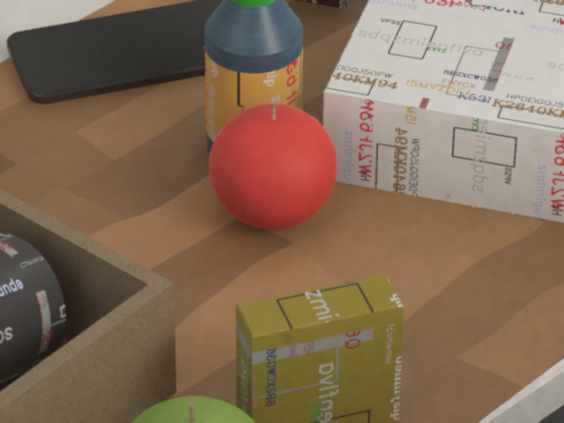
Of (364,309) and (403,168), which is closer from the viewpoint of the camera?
(364,309)

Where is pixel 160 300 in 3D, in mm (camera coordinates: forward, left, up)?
(1333, 62, -45)

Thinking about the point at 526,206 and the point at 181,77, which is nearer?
the point at 526,206

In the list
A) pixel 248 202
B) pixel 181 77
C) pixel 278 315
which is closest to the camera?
pixel 278 315

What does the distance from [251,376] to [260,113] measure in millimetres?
212

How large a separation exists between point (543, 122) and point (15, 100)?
336 mm

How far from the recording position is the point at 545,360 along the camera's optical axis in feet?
4.605

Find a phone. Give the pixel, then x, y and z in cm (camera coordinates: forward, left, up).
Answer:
[112,52], at (162.1, 10.6, 9.9)

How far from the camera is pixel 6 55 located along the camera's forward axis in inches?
64.29

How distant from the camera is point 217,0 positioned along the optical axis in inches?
65.70

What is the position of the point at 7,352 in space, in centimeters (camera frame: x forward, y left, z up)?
(132.7, 14.0, -7.2)

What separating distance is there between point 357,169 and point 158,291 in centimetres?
22.7

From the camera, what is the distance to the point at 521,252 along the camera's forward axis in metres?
1.478

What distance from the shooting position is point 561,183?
4.865 feet

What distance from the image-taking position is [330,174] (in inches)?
57.80

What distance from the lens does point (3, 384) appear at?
54.37 inches

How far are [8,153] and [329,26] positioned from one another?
23.8 cm

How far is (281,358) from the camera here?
4.289 feet
